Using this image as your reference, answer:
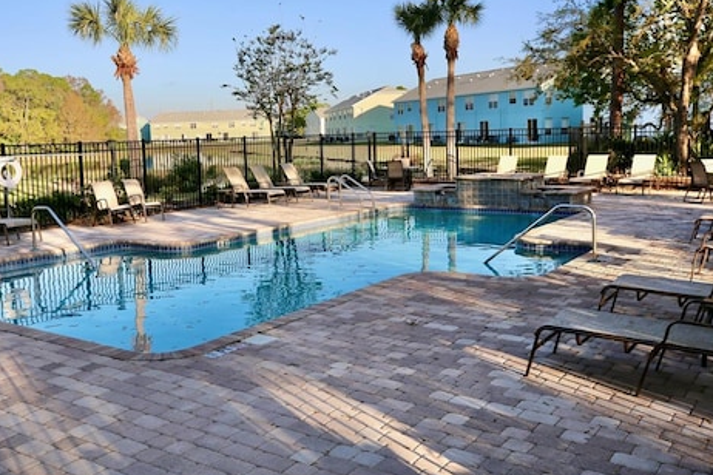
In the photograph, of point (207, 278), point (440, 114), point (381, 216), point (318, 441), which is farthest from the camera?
point (440, 114)

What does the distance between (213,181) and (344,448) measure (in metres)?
14.6

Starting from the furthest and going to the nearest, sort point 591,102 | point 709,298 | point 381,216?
point 591,102 > point 381,216 > point 709,298

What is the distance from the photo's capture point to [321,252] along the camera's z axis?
11.1 m

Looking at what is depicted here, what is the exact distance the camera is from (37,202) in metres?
13.2

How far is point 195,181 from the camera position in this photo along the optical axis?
17.8 m

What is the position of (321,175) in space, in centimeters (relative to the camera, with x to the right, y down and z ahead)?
(-113, -201, 2103)

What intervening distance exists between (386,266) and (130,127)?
14.2 m

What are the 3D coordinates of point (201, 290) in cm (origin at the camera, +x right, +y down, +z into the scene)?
(-202, 69, 846)

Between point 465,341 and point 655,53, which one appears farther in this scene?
point 655,53

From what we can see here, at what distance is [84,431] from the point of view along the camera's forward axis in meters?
3.74

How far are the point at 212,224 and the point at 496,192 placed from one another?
21.2 ft

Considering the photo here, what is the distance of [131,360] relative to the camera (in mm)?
4976

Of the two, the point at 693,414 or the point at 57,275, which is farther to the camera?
the point at 57,275

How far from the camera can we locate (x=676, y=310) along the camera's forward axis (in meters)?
6.12

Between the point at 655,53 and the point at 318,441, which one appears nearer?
the point at 318,441

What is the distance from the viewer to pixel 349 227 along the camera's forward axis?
44.7 feet

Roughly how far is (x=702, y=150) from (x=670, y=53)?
11.4 ft

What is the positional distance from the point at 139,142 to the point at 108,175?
1.33m

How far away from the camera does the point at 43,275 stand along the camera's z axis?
925 cm

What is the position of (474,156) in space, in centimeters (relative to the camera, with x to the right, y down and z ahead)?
(533, -370, 3038)

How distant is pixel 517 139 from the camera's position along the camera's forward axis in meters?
51.3

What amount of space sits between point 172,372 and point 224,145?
13.7 m
